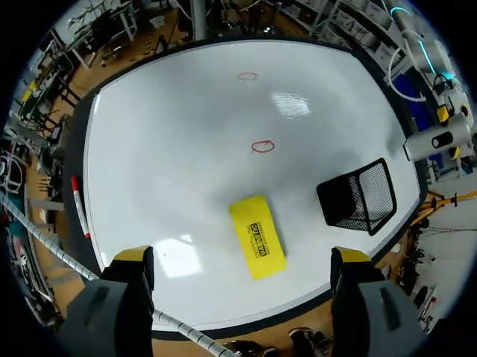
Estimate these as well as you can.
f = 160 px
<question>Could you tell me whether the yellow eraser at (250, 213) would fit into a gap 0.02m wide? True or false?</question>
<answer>False</answer>
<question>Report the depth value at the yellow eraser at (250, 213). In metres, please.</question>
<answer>0.197m</answer>
